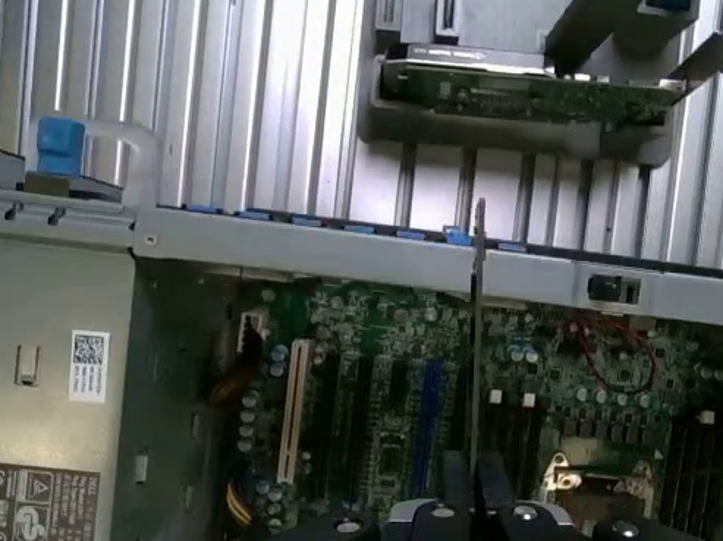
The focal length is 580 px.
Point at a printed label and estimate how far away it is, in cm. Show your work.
Pixel: (90, 346)
Opposite edges: (86, 400), (91, 332)
Size in pixels = sqrt((91 - 86)^2 + (400 - 332)^2) = 68 px
True size ≈ 2.5 cm
Distance = focal length * true size / size in pixels = 580 * 2.5 / 68 = 21.3 cm
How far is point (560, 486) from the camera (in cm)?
36.7
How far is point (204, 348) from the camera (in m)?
0.304
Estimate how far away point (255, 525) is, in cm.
31.6
